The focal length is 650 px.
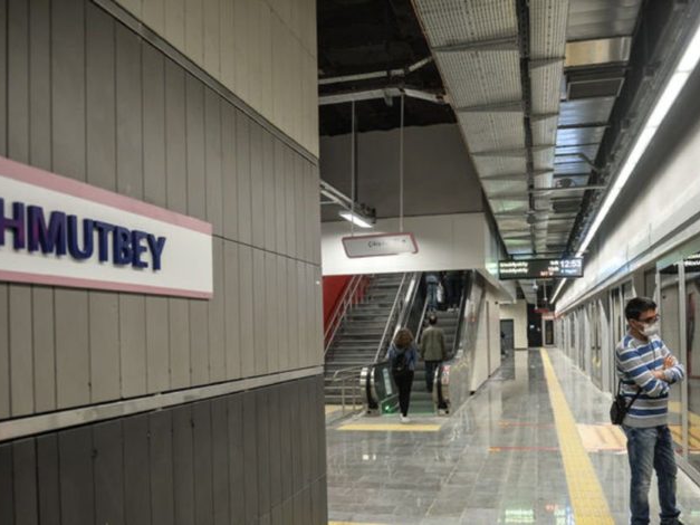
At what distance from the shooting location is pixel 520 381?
16.3 metres

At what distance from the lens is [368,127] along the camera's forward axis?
12.1 metres

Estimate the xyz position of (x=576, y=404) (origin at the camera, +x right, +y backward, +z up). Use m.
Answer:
(3.93, -11.15, -2.47)

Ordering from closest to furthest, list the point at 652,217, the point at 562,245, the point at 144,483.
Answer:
the point at 144,483 < the point at 652,217 < the point at 562,245

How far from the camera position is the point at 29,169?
1.95 metres

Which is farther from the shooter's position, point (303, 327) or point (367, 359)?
point (367, 359)

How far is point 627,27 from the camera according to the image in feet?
16.0

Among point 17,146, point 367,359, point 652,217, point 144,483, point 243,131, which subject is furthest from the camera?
point 367,359

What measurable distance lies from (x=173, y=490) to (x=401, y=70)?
6.70 m

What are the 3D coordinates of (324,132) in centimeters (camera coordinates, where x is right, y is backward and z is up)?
(-47, -1214, 241)

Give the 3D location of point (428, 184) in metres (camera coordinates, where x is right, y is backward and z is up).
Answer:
(1.36, -11.28, 1.35)

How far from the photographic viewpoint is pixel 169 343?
263cm

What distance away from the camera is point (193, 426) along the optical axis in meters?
2.82

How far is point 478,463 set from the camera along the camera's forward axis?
258 inches

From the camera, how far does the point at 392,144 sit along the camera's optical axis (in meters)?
11.6

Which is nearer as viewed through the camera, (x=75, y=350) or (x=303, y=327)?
(x=75, y=350)

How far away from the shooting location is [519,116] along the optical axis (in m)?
5.96

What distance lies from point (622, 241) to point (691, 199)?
5.69 m

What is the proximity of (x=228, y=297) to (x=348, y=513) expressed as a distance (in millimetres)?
2613

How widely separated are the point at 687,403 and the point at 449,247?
5481mm

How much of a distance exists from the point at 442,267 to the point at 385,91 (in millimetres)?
3625

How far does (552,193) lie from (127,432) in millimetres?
8984

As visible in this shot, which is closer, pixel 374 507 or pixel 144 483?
pixel 144 483
